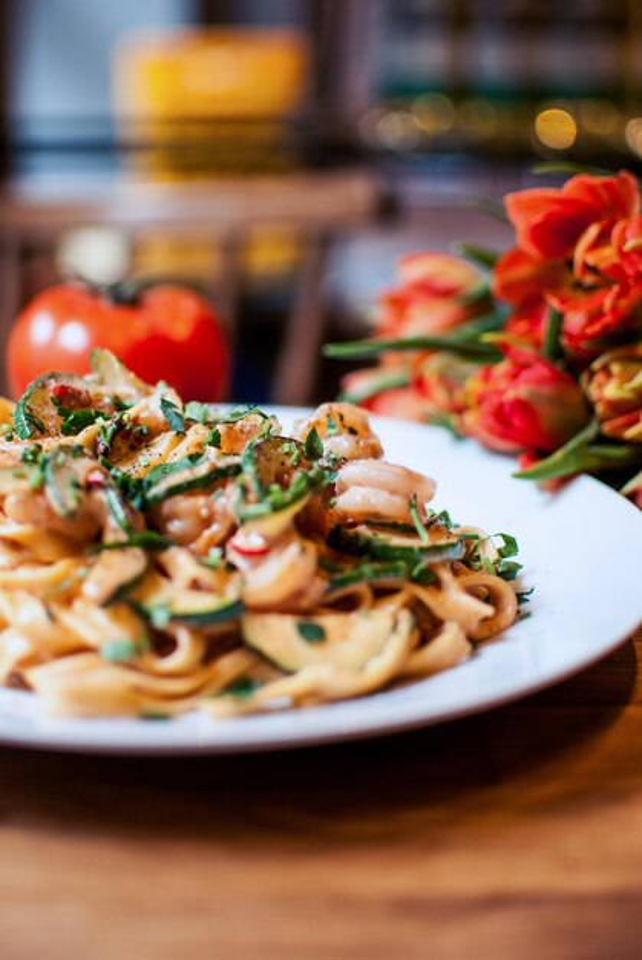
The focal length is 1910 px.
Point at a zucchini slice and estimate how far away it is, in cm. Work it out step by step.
Position in the image: (394, 545)
Opposite edges: (328, 539), (463, 551)
Size in the image = √((463 − 328)² + (551 − 539)²) = 136 px
Real size ≈ 4.6 cm
Depth = focal length × real size / size in the image = 1910 × 4.6 / 136 = 64.6 cm
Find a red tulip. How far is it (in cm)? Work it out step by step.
Position in the image: (523, 405)
Opposite edges: (466, 399), (587, 408)
Size in the image = √((587 − 466)² + (408 − 399)²) = 121 px
Real size ≈ 5.1 cm
Depth = focal length × real size / size in the image = 1910 × 5.1 / 121 = 80.5 cm
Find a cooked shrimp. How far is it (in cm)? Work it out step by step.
Position in the image: (380, 491)
Opposite edges: (336, 488), (432, 494)
Size in the image = √((432 − 336)² + (494 − 488)²) = 96 px
Real size ≈ 3.4 cm
Depth = focal length × real size / size in the image = 1910 × 3.4 / 96 = 67.6 cm
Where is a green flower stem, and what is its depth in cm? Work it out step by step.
Position in the image: (412, 344)
Opposite edges: (324, 348), (497, 348)
Size in the image = 497 − 324 = 173 px
Real size ≈ 7.9 cm
Depth = focal length × real size / size in the image = 1910 × 7.9 / 173 = 87.2 cm
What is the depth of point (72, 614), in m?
0.62
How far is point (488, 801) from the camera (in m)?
0.58
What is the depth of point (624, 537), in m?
0.71
